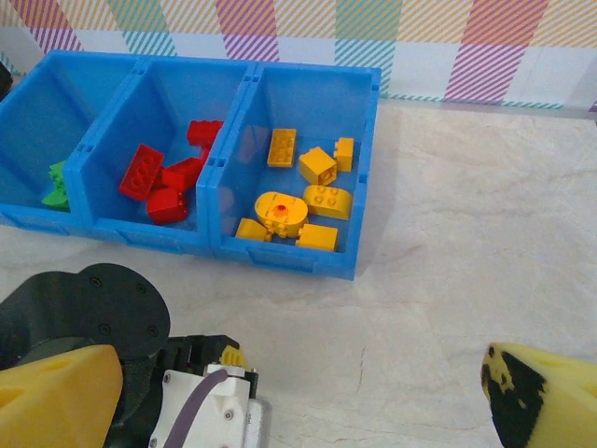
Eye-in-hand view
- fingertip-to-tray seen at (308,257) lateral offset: 1 cm to the right
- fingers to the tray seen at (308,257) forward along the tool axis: 25 cm
